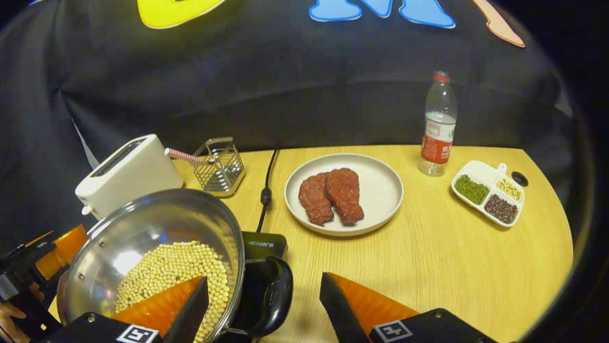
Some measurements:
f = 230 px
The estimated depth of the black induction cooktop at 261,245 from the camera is 241 mm.
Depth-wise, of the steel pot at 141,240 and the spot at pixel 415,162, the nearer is the steel pot at 141,240.
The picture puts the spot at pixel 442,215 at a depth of 305 mm.
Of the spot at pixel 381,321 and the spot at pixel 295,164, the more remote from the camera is the spot at pixel 295,164.
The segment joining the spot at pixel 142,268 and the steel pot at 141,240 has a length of 52 mm.
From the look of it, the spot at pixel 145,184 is 338 mm from the camera.
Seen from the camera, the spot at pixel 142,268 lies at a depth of 201 mm.
